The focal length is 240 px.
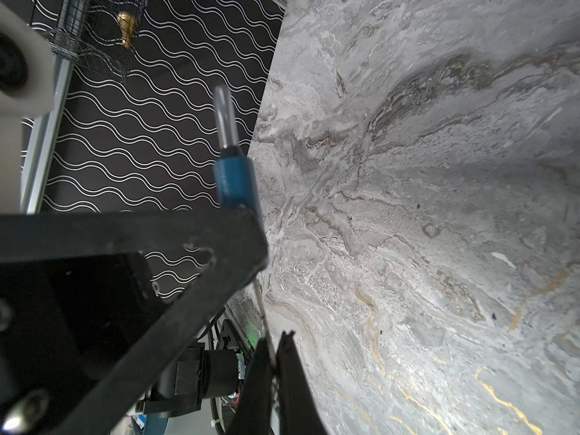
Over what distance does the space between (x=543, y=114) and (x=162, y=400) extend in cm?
45.8

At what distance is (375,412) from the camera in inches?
8.93

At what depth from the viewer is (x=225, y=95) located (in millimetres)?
79

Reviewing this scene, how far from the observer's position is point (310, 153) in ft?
1.262

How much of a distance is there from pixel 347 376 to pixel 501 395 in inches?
4.97

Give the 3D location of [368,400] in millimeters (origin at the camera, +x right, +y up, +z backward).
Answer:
(72, -158, -234)

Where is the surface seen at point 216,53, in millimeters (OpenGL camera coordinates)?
(-182, 382, -583)

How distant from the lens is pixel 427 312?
209mm

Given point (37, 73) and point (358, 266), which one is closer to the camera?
point (37, 73)

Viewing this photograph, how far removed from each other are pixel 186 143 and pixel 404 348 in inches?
22.70

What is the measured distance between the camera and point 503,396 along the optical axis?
6.50 inches

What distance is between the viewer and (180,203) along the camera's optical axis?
598 millimetres

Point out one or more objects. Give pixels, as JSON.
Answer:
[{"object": "key", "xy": [261, 313]}]

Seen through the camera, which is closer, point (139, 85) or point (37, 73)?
point (37, 73)

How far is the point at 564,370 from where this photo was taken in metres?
0.148

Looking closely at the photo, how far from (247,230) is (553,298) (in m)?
0.194

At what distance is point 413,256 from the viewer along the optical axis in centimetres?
22.5

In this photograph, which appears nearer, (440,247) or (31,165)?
(440,247)
